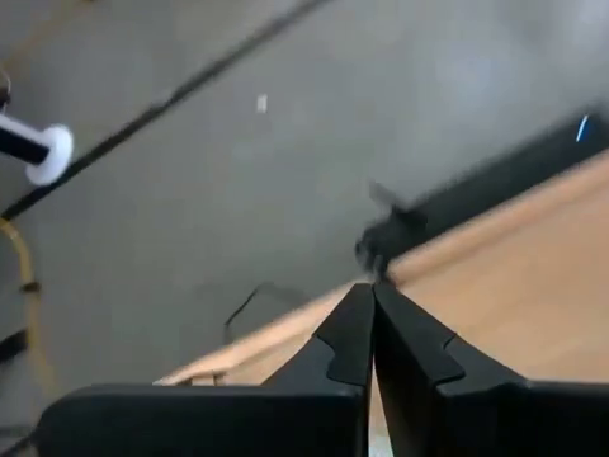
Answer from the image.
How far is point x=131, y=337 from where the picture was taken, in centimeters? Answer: Close to 165.2 cm.
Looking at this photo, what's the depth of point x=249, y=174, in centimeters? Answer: Estimated at 159.5 cm.
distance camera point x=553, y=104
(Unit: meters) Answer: That's 1.170 m.
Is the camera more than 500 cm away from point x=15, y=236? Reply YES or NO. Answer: NO
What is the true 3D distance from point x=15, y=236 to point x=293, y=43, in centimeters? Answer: Around 164.7 cm.
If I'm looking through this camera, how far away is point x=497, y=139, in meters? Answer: It's 1.217 m away.
